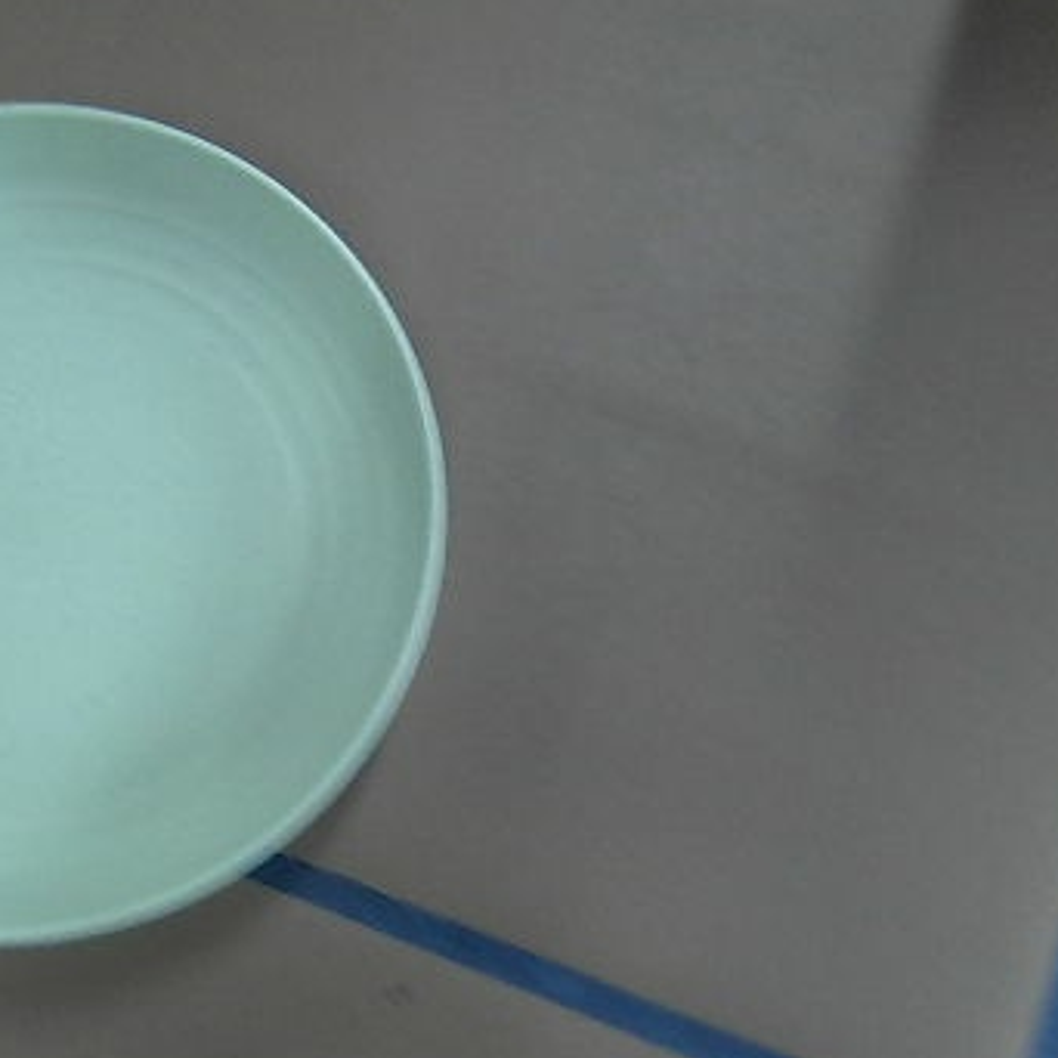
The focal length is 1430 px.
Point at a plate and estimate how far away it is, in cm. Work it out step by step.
Pixel: (7, 515)
Edge pixels: (9, 106), (9, 941)
Size in the image = 941 - 106 = 835 px
Actual size ≈ 22.9 cm
Distance from the camera = focal length * actual size / size in the image = 1430 * 22.9 / 835 = 39.2 cm
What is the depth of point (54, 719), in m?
0.383
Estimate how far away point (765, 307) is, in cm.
41.2
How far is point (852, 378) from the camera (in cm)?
40.7
